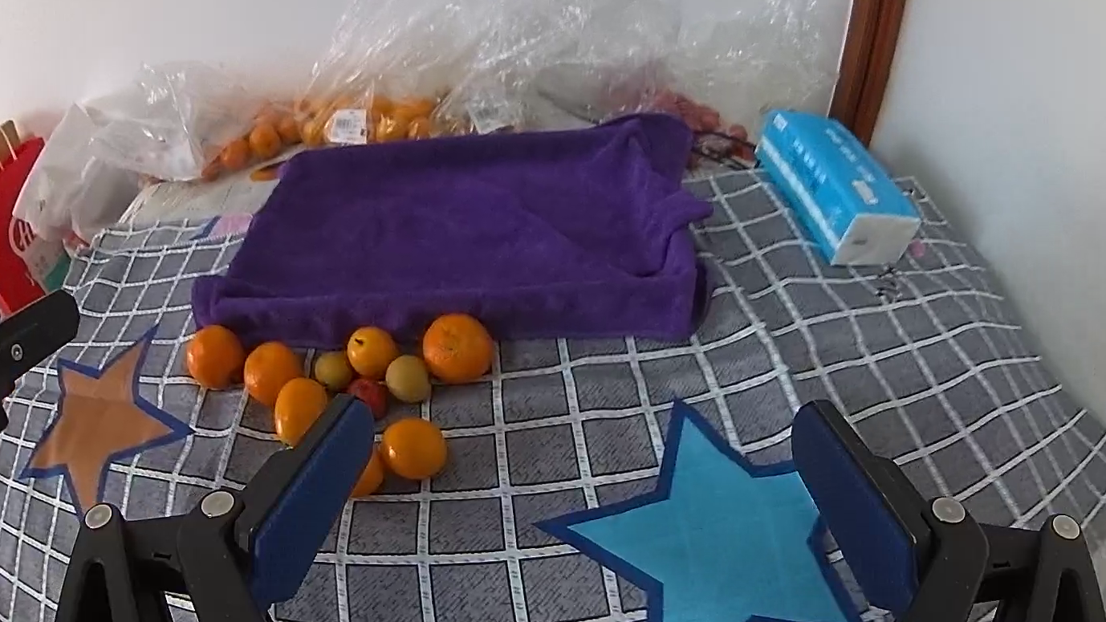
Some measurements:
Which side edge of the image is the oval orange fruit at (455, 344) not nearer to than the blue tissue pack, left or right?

Right

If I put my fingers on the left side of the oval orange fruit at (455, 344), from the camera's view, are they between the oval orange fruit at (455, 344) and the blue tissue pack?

No

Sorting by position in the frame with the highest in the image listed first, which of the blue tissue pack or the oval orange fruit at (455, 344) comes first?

The blue tissue pack

